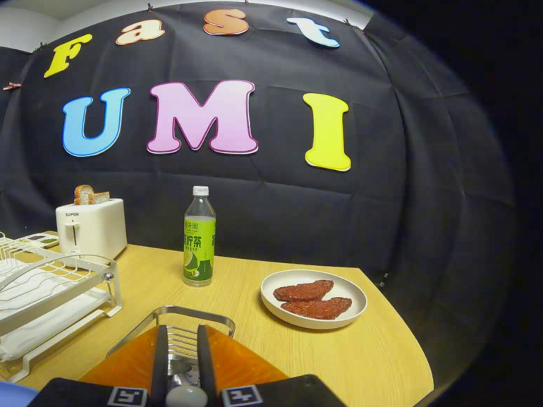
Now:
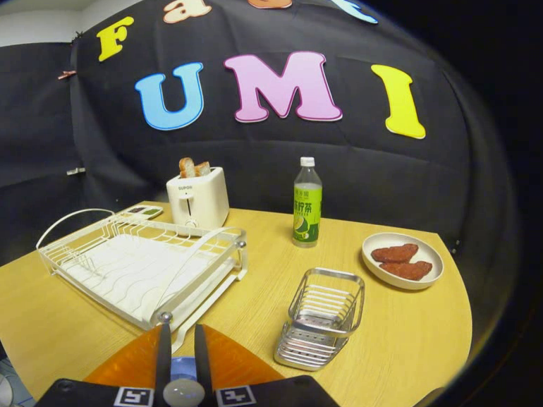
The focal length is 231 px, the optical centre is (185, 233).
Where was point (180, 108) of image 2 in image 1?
[97, 135]
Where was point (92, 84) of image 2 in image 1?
[28, 101]
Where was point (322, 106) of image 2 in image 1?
[238, 138]
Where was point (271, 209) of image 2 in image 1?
[170, 247]
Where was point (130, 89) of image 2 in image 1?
[58, 111]
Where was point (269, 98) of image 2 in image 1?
[184, 129]
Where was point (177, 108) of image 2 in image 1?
[94, 134]
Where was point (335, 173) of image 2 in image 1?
[242, 210]
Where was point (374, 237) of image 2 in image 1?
[278, 274]
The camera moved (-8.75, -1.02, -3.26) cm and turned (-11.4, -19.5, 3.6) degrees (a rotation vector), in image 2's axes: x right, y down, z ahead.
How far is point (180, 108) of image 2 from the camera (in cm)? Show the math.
Match in image 1: (97, 135)
Lens distortion: too large to triangulate
Depth ≈ 73.7 cm
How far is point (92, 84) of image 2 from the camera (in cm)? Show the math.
Match in image 1: (28, 101)
Lens distortion: too large to triangulate
Depth ≈ 86.1 cm
